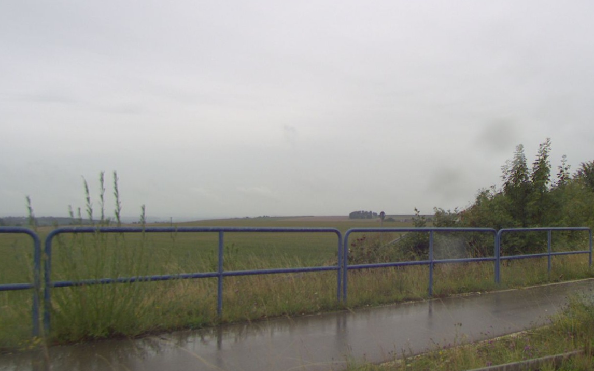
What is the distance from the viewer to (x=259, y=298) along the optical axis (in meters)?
7.72

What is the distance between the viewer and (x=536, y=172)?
15398mm

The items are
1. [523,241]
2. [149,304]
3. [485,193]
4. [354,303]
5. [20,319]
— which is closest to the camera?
[20,319]

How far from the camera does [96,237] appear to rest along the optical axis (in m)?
6.06

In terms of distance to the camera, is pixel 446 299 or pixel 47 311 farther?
pixel 446 299

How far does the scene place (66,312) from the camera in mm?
5573

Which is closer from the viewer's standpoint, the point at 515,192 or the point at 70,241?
the point at 70,241

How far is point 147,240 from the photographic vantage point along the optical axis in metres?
6.46

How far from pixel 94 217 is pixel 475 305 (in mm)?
7063

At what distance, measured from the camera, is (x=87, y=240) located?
6058 mm

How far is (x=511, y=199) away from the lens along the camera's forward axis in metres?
17.0

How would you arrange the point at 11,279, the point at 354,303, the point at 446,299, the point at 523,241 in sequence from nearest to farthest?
the point at 11,279
the point at 354,303
the point at 446,299
the point at 523,241

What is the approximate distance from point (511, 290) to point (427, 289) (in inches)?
88.7

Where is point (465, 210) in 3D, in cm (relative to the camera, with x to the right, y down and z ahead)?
(695, 97, 2058)

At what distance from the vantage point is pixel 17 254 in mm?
5351

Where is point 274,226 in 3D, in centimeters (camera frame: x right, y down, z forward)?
(-29, 55, 722)

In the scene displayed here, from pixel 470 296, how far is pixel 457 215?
954cm

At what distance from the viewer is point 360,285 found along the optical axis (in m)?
9.03

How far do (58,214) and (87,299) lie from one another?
0.95 meters

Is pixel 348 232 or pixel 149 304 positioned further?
pixel 348 232

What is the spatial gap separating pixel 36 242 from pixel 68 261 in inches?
14.3

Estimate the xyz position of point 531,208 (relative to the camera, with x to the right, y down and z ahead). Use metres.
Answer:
(6.98, 0.65, 14.74)

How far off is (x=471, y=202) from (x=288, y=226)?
15387 millimetres
